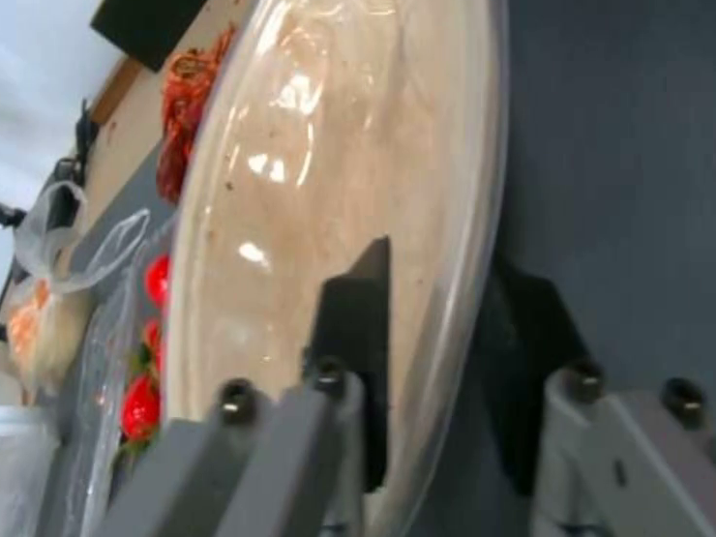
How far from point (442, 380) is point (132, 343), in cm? ~30.2cm.
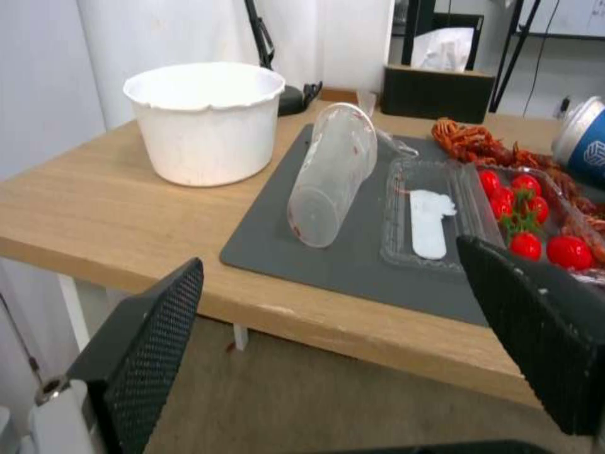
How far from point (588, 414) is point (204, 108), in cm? ~36.8cm.
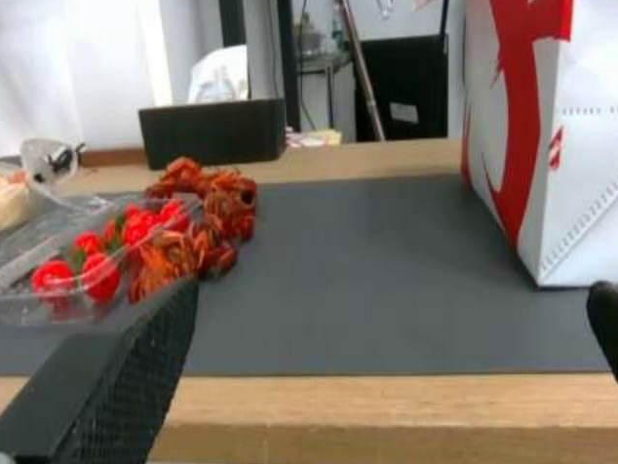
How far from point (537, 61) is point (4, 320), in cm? ~43.2cm.
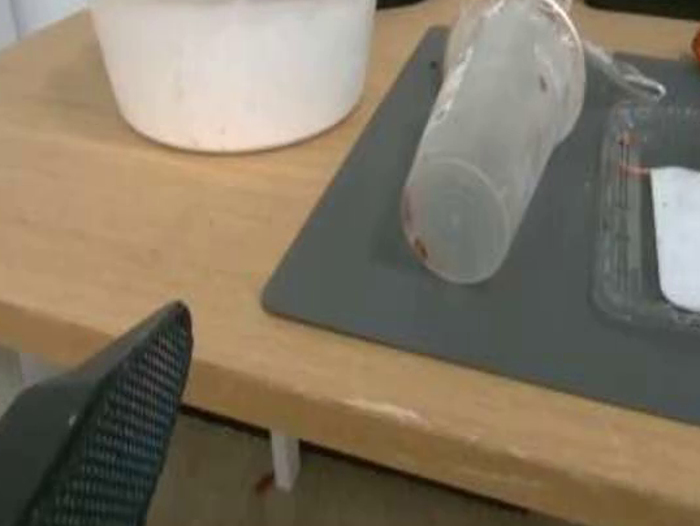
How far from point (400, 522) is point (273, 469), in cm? ~26.2cm.
